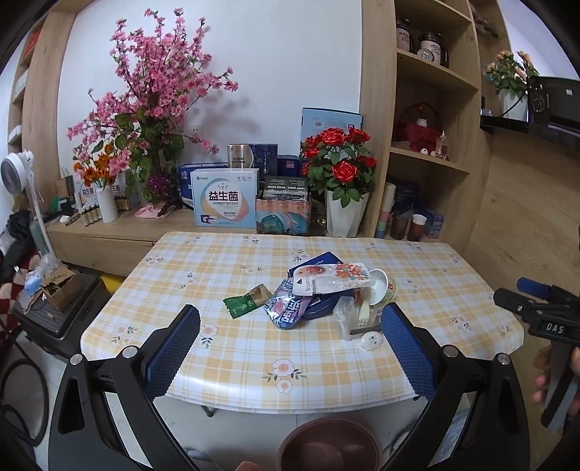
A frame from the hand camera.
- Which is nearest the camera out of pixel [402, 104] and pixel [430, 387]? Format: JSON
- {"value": "pixel [430, 387]"}
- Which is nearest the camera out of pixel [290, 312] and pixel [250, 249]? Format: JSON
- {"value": "pixel [290, 312]"}
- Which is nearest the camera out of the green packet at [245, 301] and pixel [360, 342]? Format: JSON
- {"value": "pixel [360, 342]"}
